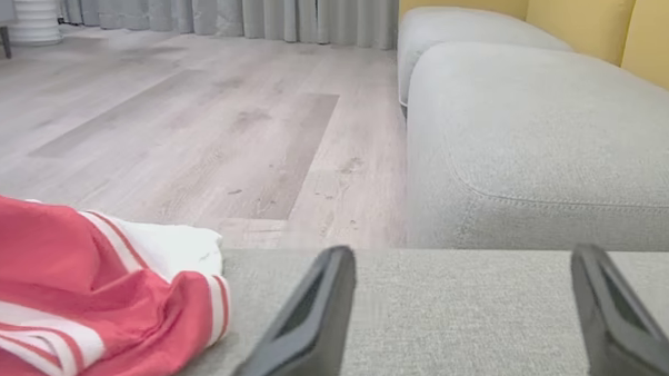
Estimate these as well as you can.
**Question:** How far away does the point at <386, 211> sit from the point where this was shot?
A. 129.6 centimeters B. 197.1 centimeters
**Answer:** A

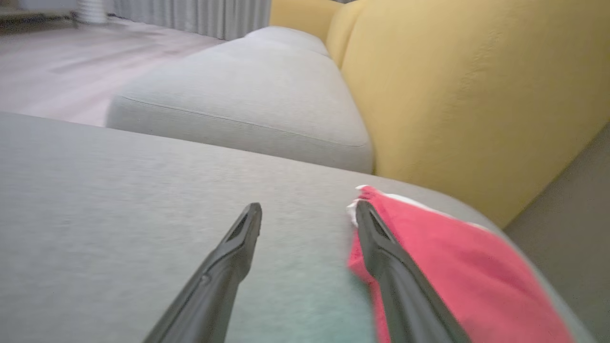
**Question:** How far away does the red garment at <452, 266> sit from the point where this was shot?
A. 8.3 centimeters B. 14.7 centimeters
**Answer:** B

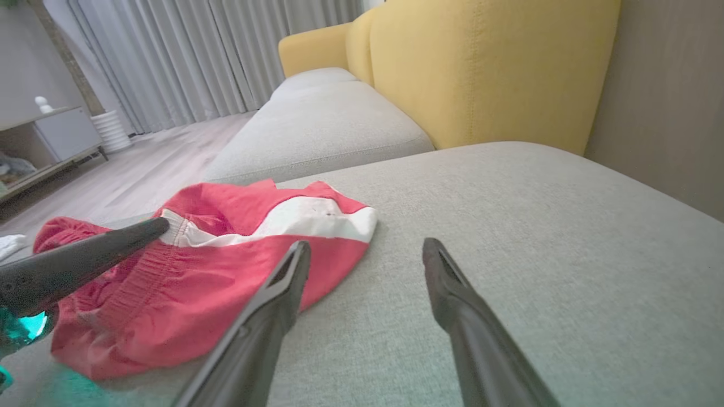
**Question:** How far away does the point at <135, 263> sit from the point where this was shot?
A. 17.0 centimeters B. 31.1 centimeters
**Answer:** A

